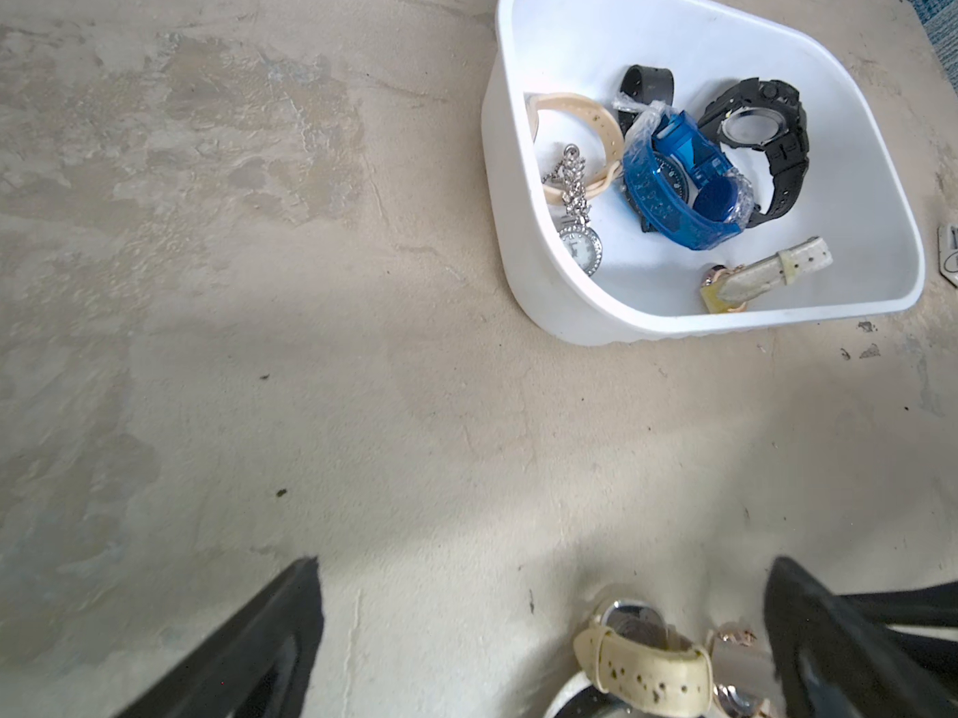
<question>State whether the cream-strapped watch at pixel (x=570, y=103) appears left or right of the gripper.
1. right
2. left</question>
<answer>1</answer>
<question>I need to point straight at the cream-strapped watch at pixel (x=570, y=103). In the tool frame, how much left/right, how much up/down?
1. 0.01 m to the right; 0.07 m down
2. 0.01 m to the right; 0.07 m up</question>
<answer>2</answer>
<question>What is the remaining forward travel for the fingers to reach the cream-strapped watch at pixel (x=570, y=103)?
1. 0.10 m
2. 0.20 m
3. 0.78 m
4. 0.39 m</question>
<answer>2</answer>
